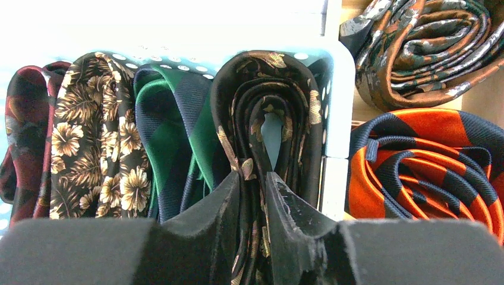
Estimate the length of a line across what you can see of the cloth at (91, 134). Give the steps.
Real span ≈ 5.8 cm
Edge pixels: (51, 134), (139, 136)
Span in pixels = √((139 - 51)² + (136 - 134)²) = 88 px
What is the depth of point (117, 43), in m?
0.167
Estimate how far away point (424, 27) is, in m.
0.174
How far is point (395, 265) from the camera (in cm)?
3.0
